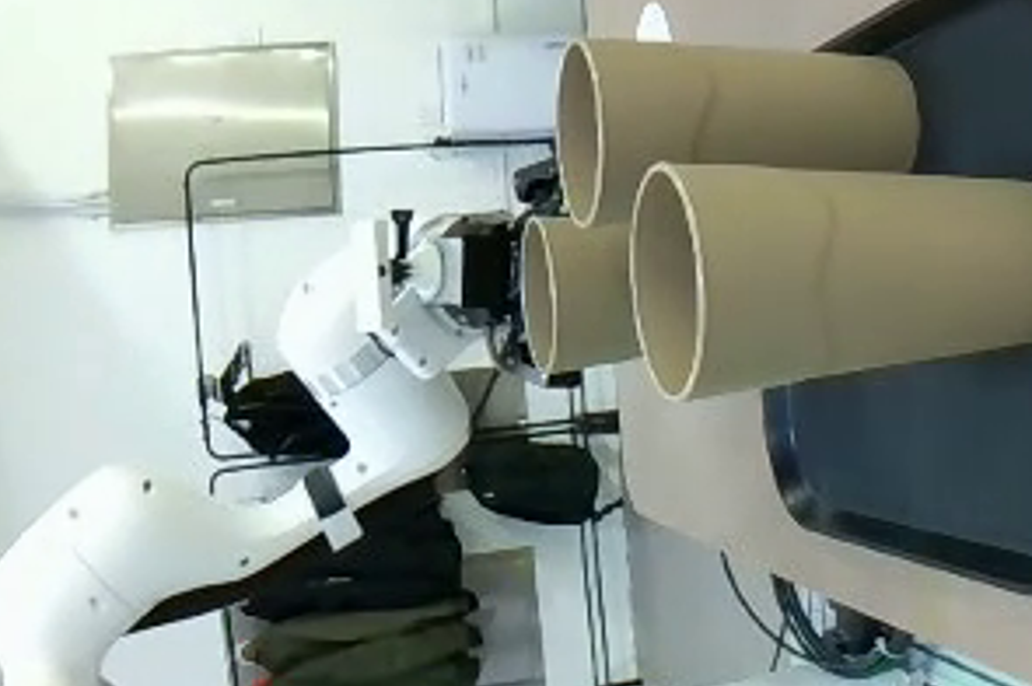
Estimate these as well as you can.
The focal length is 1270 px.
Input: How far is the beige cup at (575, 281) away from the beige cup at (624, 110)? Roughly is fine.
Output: Best guess: 5 inches.
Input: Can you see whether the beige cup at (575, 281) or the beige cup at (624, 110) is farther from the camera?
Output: Farther: the beige cup at (575, 281)
